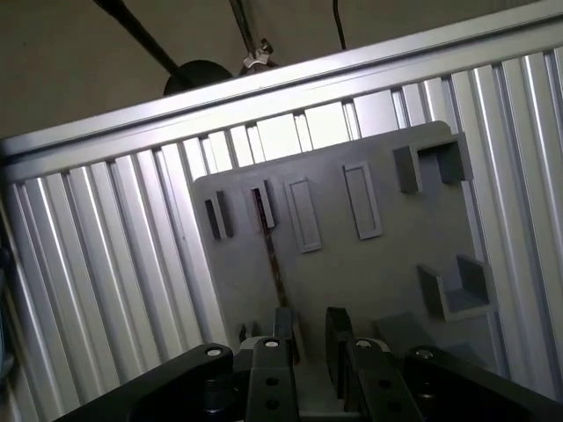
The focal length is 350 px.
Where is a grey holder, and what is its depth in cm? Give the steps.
Location: (458, 296)
Opposite edges: (423, 296), (487, 280)
Apparent size = sqrt((487 - 423)**2 + (296 - 280)**2) = 66 px
Actual size ~ 4.8 cm
Distance = focal length * actual size / apparent size = 350 * 4.8 / 66 = 25.5 cm
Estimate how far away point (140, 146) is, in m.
0.282
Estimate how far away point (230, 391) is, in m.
0.107
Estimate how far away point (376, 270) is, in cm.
27.5
